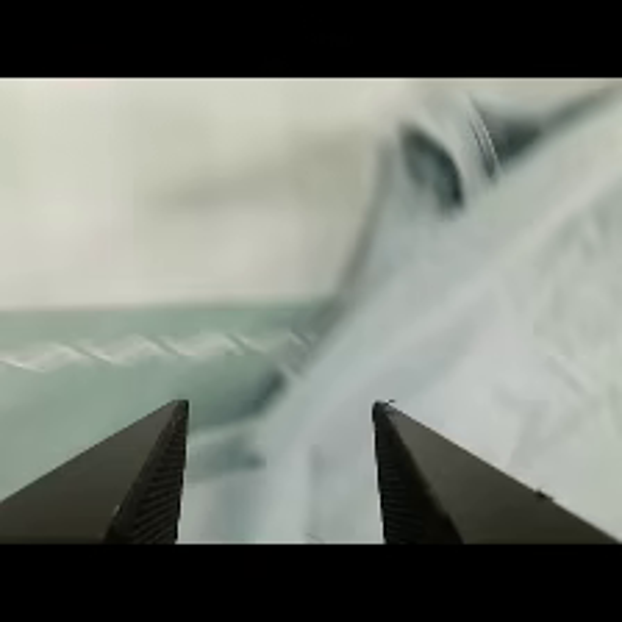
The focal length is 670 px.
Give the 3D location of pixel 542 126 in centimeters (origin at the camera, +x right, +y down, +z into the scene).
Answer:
(15.1, -11.7, 39.9)

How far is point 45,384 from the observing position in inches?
10.77

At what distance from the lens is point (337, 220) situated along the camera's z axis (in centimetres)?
33.5

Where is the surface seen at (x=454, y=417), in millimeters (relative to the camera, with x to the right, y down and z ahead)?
(91, 54, 371)

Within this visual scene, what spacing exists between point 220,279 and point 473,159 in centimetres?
16.7

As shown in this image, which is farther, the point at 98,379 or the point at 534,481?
the point at 534,481

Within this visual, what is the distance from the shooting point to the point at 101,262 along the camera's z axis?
0.282 m

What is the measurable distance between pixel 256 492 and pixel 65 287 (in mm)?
130

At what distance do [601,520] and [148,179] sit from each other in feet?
1.141

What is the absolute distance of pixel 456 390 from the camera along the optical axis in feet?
1.221

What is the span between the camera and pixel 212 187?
0.997 feet

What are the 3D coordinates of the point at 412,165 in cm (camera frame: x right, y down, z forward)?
(6.5, -8.4, 35.5)

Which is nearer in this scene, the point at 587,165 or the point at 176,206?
the point at 176,206

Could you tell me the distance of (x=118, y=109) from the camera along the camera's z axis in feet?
0.928

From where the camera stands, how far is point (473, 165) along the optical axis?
14.74 inches

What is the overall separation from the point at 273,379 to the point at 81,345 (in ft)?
0.299

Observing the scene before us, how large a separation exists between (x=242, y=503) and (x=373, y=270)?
0.438 ft

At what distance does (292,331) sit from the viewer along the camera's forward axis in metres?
0.325

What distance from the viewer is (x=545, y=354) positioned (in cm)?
40.3

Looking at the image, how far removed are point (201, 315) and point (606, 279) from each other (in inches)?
10.78
